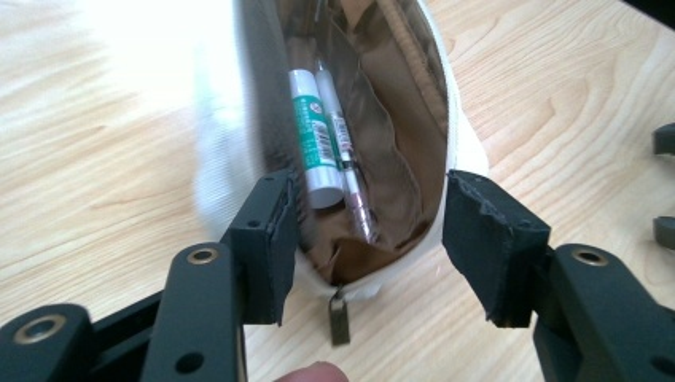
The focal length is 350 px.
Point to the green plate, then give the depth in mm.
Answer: no green plate in view
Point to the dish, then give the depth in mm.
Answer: not in the image
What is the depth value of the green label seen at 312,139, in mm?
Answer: 209 millimetres
